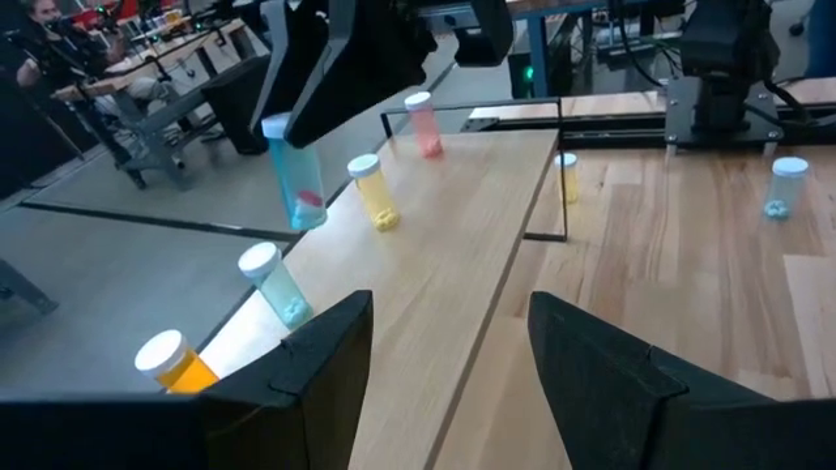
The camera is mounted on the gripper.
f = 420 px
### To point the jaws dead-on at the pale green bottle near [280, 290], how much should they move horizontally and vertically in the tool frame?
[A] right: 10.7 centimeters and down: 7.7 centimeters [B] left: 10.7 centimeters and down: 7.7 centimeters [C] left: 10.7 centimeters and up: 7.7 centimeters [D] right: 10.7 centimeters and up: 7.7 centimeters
B

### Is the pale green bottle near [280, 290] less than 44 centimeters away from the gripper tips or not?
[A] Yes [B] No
A

